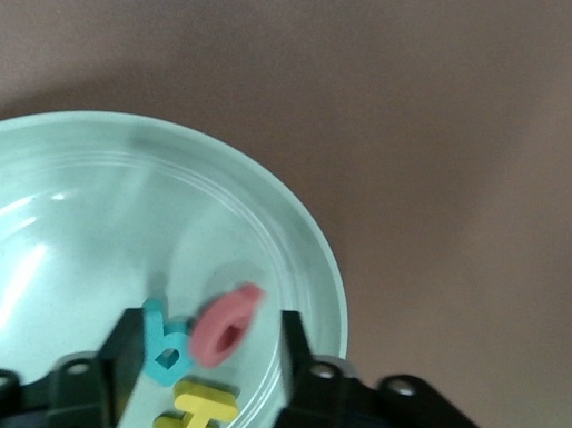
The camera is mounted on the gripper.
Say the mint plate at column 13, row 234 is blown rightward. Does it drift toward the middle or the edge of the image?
the middle
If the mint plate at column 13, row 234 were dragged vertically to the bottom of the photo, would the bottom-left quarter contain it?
yes
